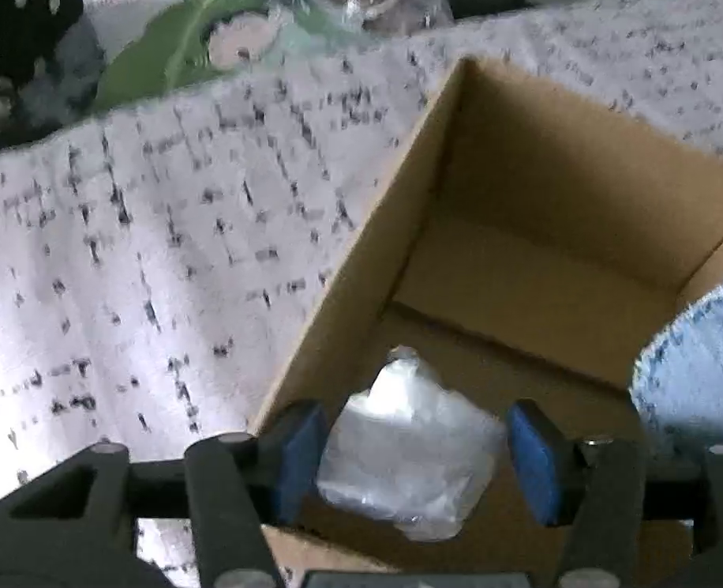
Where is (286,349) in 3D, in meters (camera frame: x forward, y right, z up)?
(0.255, -0.033, -0.024)

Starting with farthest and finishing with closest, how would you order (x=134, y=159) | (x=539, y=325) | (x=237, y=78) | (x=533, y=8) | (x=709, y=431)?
(x=533, y=8) > (x=237, y=78) > (x=134, y=159) > (x=539, y=325) > (x=709, y=431)

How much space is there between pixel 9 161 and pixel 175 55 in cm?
78.2

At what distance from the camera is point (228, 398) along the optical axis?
0.241 metres

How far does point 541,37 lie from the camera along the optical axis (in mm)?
370

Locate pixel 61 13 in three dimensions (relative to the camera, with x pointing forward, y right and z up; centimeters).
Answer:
(91.1, -57.9, 51.5)

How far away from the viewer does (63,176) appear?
0.279 metres

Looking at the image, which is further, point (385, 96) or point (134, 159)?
point (385, 96)

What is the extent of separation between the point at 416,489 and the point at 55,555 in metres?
0.092

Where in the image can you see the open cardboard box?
(346, 292)

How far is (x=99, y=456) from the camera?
0.089 m

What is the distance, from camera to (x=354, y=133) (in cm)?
31.5

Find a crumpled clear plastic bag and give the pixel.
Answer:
[413, 450]

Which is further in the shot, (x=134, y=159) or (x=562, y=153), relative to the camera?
(x=134, y=159)

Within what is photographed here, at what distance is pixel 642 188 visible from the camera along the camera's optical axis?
235 millimetres

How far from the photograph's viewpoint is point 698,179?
0.712ft

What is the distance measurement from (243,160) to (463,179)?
0.114m

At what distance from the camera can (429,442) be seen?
138 millimetres

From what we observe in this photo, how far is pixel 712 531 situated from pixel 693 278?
0.753 ft
